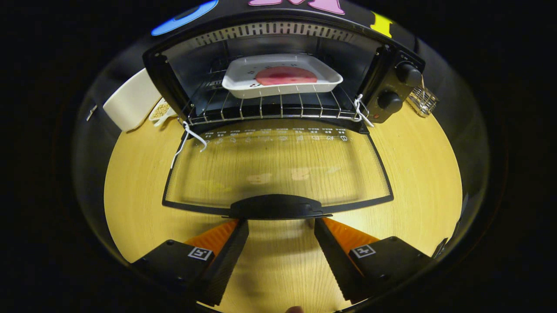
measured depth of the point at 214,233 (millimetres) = 104
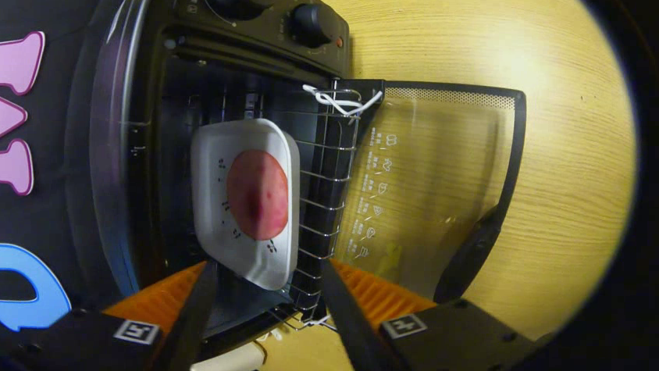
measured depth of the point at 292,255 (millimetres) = 189
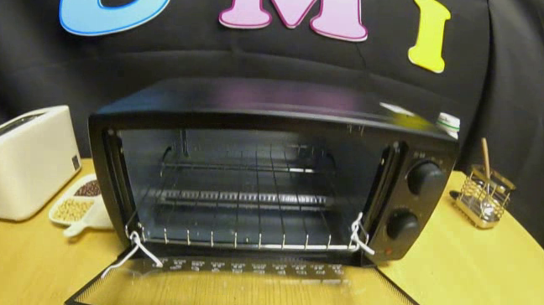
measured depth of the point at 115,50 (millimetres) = 527
